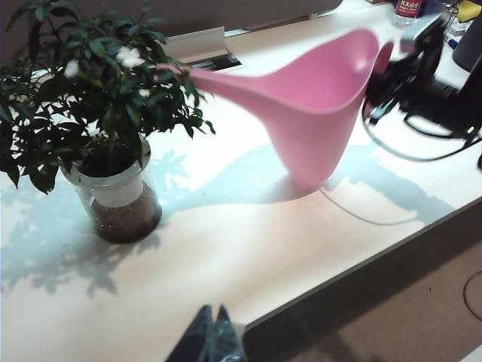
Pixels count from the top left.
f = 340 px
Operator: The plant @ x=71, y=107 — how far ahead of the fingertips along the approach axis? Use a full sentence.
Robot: The axial distance from the jaws to the plant @ x=71, y=107 is 25.5 cm.
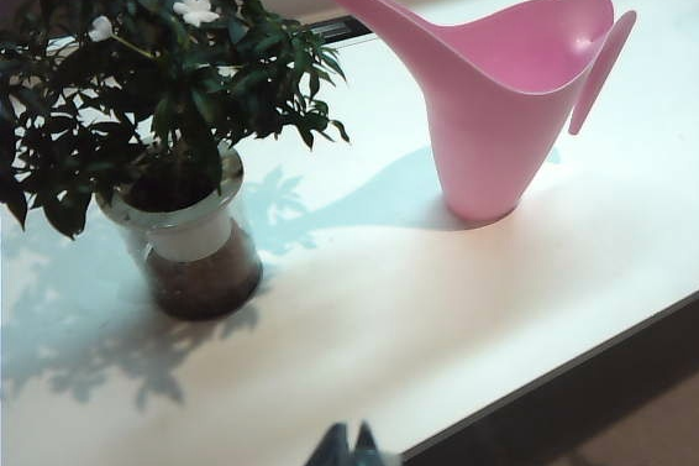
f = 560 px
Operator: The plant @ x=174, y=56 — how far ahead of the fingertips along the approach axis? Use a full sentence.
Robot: The axial distance from the jaws to the plant @ x=174, y=56 is 24.1 cm.
